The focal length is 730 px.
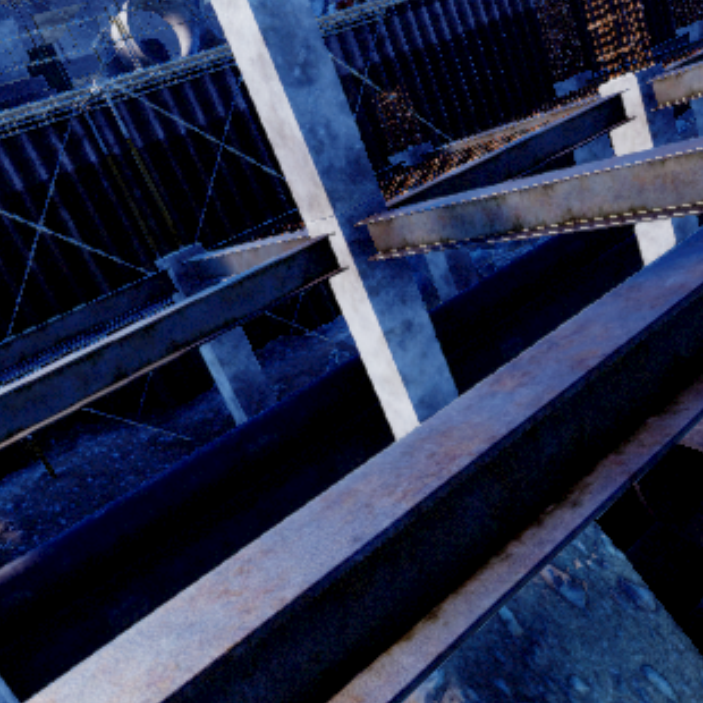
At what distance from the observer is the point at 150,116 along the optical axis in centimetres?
1568

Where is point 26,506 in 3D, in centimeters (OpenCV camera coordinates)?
(-553, 272, 1276)

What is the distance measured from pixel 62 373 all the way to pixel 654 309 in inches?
203

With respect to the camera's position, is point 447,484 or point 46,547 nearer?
point 447,484

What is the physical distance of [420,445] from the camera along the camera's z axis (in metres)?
1.86

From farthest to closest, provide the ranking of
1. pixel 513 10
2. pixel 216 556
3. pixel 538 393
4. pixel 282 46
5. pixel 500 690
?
pixel 513 10, pixel 216 556, pixel 282 46, pixel 500 690, pixel 538 393

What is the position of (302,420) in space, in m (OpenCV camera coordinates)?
(-0.60, 0.95, 9.61)

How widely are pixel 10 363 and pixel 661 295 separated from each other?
10084 millimetres

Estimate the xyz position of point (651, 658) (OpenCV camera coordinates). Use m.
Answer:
(1.84, 1.88, 4.17)

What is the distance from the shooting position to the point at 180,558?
8.47 meters

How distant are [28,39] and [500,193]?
124 ft

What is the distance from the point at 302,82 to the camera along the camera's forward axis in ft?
22.6

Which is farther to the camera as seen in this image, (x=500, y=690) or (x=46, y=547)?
(x=46, y=547)

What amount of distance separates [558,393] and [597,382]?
1.16 feet

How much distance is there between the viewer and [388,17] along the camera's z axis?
1878 centimetres

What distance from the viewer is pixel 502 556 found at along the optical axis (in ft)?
6.14

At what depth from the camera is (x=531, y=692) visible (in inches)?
145

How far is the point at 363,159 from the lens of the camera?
7.25 m

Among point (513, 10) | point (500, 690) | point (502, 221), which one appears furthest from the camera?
point (513, 10)

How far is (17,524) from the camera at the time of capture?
12.4 metres

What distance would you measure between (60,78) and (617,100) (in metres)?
28.8

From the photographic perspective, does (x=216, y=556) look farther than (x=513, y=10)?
No

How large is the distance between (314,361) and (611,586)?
1147 centimetres
